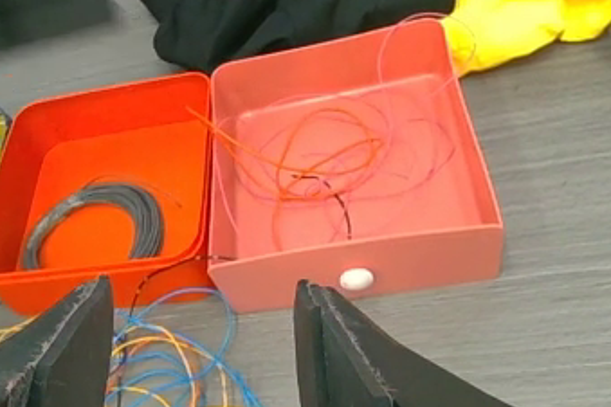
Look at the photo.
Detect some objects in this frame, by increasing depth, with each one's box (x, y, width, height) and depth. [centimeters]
1. pink bin: [209, 18, 296, 294]; 55.1 cm
2. gray cable coil: [22, 184, 142, 86]; 58.4 cm

